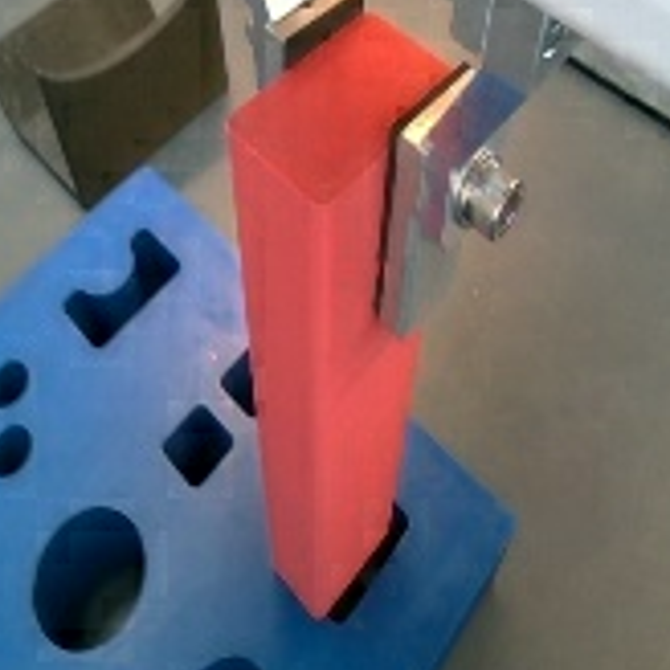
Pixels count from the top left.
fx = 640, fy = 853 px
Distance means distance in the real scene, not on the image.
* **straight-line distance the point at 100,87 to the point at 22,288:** 10.9 cm.
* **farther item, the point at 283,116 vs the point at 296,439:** The point at 296,439.
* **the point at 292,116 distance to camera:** 12.2 cm.
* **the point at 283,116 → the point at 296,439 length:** 6.4 cm.
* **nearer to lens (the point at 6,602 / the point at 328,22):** The point at 328,22.
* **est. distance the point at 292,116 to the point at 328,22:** 2.0 cm.
